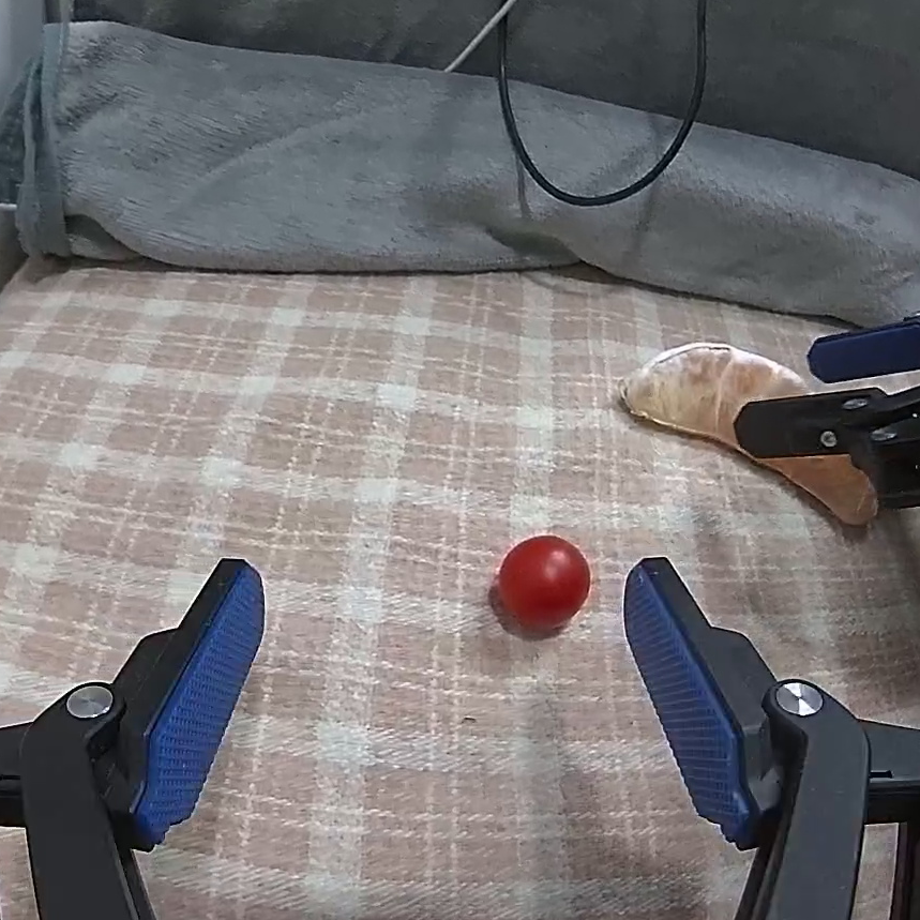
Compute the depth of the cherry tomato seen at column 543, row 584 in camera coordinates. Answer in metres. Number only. 0.167
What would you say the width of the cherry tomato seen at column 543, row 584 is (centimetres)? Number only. 2.6
